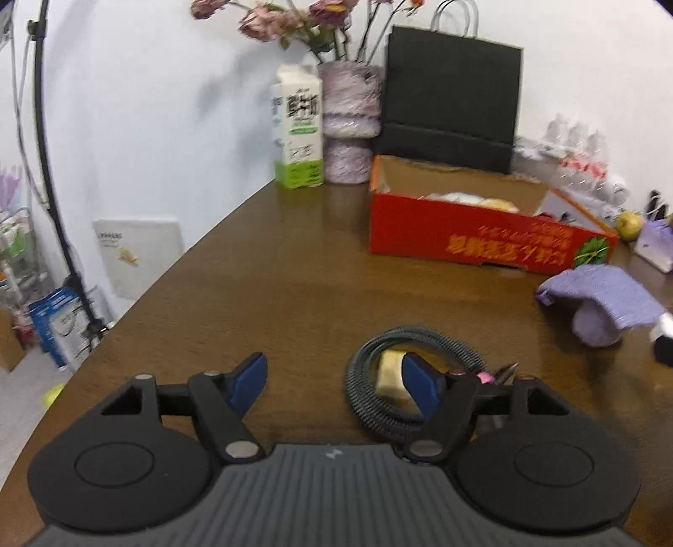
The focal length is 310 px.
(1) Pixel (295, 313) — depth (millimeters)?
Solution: 260 millimeters
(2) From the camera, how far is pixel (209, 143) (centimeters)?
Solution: 70.8 centimeters
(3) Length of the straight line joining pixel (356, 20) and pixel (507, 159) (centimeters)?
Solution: 43.3 centimeters
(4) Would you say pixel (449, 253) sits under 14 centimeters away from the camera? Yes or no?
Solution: no
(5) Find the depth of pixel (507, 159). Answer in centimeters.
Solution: 51.1 centimeters
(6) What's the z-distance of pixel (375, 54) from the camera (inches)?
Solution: 21.5 inches
